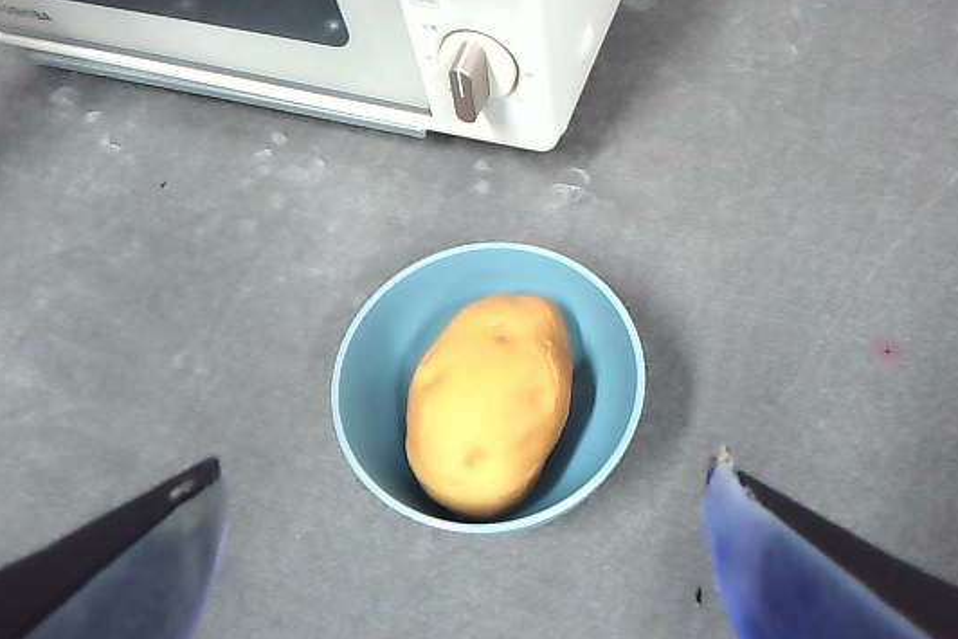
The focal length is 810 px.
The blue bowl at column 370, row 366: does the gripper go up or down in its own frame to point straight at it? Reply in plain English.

Go down.

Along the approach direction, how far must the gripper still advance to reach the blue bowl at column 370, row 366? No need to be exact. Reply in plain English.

Still 0.19 m.

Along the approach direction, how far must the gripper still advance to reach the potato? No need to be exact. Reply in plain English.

Still 0.15 m.

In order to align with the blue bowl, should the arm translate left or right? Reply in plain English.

From what I can see, left.

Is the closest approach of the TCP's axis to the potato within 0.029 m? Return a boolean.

false

